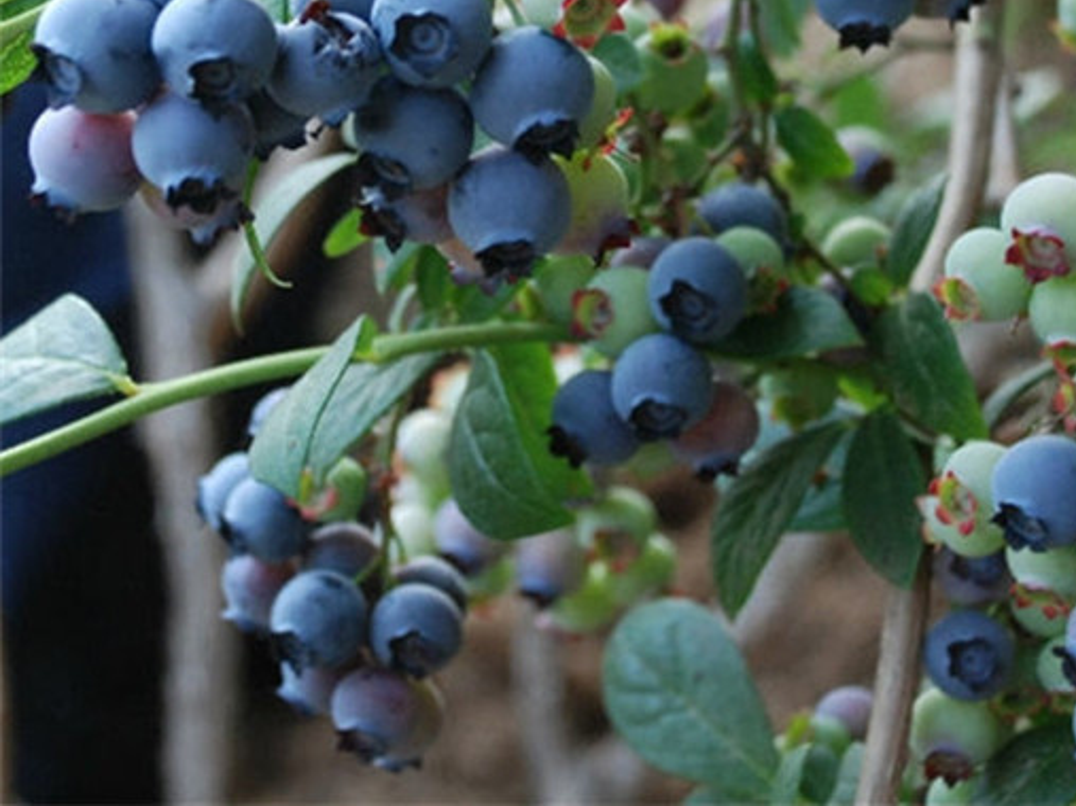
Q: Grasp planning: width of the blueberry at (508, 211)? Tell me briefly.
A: About 0.013 m across.
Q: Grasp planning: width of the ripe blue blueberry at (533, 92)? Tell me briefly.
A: About 0.014 m across.
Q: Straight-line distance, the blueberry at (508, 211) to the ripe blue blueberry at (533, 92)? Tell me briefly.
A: approx 0.014 m
